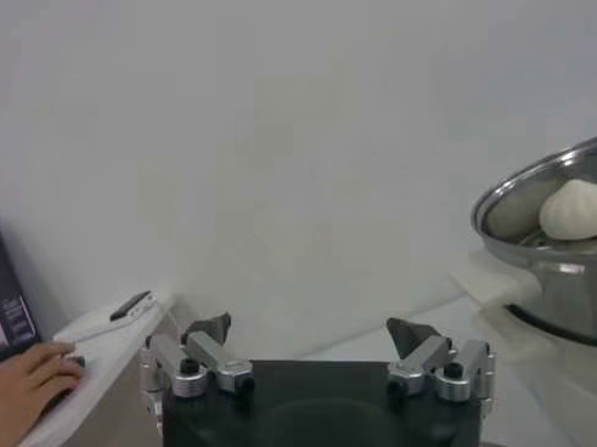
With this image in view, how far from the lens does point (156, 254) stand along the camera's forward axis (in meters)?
0.706

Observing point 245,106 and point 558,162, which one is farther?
point 245,106

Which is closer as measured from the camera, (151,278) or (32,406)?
(32,406)

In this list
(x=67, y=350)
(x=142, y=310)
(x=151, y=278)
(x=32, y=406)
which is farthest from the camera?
(x=151, y=278)

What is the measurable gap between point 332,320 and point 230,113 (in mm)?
390

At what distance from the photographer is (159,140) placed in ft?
2.153

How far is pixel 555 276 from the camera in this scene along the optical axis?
28.5 centimetres

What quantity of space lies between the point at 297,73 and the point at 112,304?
520mm

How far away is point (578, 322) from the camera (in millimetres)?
287

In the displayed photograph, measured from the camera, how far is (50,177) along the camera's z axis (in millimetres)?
688

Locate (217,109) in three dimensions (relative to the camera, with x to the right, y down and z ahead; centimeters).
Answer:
(-13.0, -18.1, 63.6)

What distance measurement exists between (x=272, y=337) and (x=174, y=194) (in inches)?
12.06

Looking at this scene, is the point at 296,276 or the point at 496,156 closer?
the point at 496,156

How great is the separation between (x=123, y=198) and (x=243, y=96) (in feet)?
0.898

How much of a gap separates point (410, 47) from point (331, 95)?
13.2 centimetres

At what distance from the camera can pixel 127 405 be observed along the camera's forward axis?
72.3 centimetres

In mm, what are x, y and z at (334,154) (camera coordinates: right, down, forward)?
(57, -109, 637)

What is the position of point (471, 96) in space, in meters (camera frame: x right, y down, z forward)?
(0.256, -0.189, 0.593)

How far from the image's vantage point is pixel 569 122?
0.589 meters

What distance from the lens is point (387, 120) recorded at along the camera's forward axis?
615mm

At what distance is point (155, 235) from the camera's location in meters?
0.697

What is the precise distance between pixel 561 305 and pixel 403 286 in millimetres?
390

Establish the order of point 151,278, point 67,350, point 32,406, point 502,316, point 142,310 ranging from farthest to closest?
point 151,278
point 142,310
point 67,350
point 32,406
point 502,316
